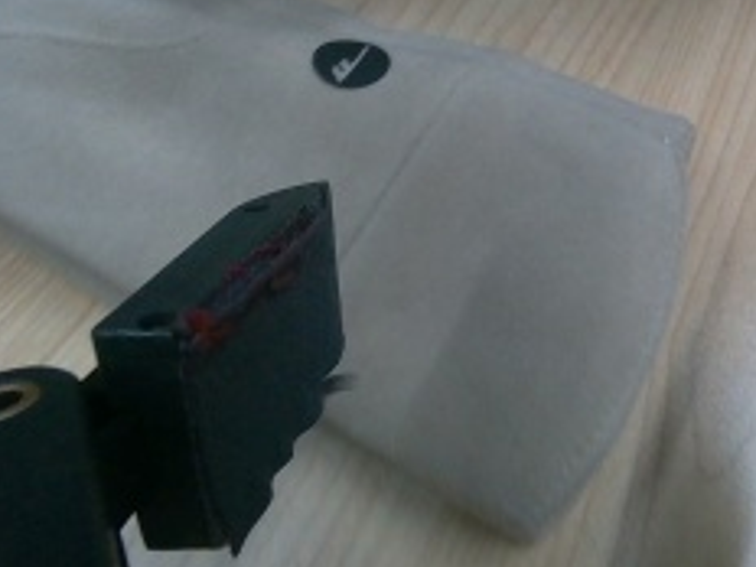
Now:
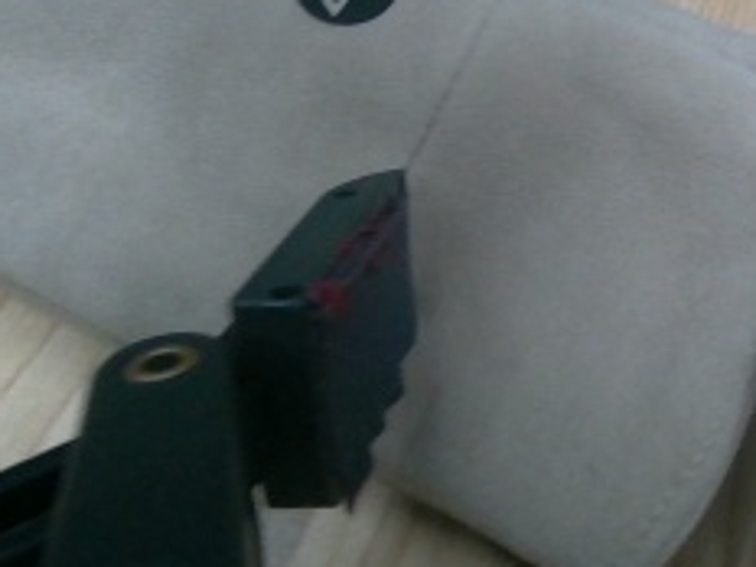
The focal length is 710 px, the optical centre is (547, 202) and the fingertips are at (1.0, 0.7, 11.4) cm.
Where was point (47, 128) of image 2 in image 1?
[124, 158]
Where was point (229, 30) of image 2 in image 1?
[261, 88]
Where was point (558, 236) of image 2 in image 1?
[498, 250]
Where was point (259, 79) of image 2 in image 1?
[280, 127]
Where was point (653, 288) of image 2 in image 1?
[572, 293]
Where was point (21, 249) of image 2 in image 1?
[107, 250]
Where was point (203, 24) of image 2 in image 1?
[242, 82]
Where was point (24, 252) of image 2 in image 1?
[110, 253]
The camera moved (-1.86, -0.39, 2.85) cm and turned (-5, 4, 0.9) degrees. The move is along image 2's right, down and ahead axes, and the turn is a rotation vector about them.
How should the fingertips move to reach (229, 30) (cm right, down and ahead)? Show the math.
Match in image 1: (261, 88)
Lens distortion: small
Without the rotation = (261, 88) rotated by (5, -4, -0.9) degrees = (193, 24)
Shift in x = 193 - 229 = -36 px
Pixels from centre = 193 - 547 = -354 px
Depth = (focal length * move right - pixels from centre * move ahead) / shift = (710 * (-1.86) - (-354) * 2.85) / (-36) = (-1320.6 - (-1008.9)) / (-36) = -311.7 / (-36) = 8.7 cm
Right of the camera = (x - centre x) * depth / focal length = (229 - 547) * 8.7 / 710 = -3.9 cm
Down from the camera = (y - centre y) * depth / focal length = (30 - 202) * 8.7 / 710 = -2.1 cm
Offset = (right, down, depth) - fingertips = (-3.9, -2.1, 8.7) - (1.0, 0.7, 11.4) = (-4.9, -2.8, -2.7) cm
Between the fingers? no
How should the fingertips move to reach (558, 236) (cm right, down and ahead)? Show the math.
Match in image 1: (498, 250)
Lens distortion: small
Without the rotation = (498, 250) rotated by (5, -4, -0.9) degrees = (448, 189)
Shift in x = 448 - 558 = -110 px
Pixels from centre = 448 - 547 = -99 px
Depth = (focal length * move right - pixels from centre * move ahead) / shift = (710 * (-1.86) - (-99) * 2.85) / (-110) = (-1320.6 - (-282.15)) / (-110) = -1038.45 / (-110) = 9.4 cm
Right of the camera = (x - centre x) * depth / focal length = (558 - 547) * 9.4 / 710 = 0.1 cm
Down from the camera = (y - centre y) * depth / focal length = (236 - 202) * 9.4 / 710 = 0.5 cm
Offset = (right, down, depth) - fingertips = (0.1, 0.5, 9.4) - (1.0, 0.7, 11.4) = (-0.9, -0.2, -2.0) cm
Between the fingers? yes
